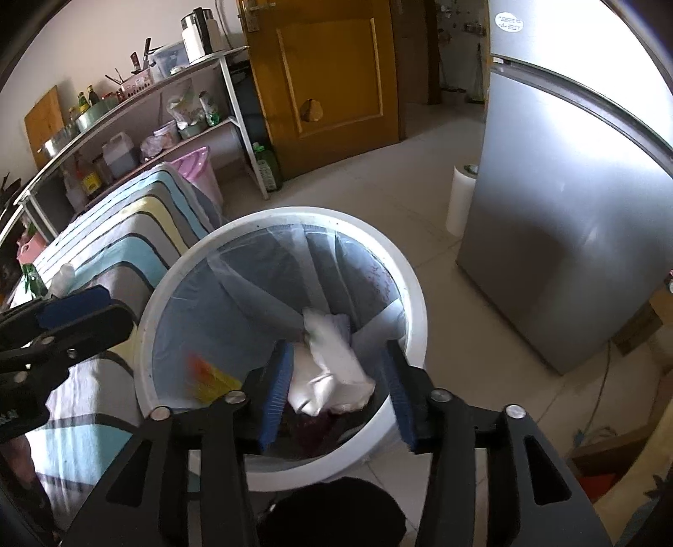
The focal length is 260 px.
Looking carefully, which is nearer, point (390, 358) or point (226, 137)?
point (390, 358)

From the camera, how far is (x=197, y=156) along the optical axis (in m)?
0.90

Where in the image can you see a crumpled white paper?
[332, 366]

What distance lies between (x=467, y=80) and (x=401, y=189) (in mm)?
2560

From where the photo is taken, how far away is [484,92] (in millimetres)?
2113

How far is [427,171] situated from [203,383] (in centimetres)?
130.1

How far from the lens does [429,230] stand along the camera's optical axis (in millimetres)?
884

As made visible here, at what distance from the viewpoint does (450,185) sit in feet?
3.49

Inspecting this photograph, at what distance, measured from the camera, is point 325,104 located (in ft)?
3.42

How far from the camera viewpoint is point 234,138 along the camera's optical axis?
115.5 centimetres

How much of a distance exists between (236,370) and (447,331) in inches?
21.48

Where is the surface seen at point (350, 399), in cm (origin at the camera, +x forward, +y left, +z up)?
(22.7, -1.5, -11.0)

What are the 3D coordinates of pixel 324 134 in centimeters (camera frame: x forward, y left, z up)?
(115.1, 5.5, 74.7)

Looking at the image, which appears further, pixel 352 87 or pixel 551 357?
pixel 352 87

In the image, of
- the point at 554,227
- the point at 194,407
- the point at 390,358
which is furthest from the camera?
the point at 554,227

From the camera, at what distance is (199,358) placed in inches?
9.28

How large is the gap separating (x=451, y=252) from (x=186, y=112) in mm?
1281

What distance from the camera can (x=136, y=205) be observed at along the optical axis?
26.9cm
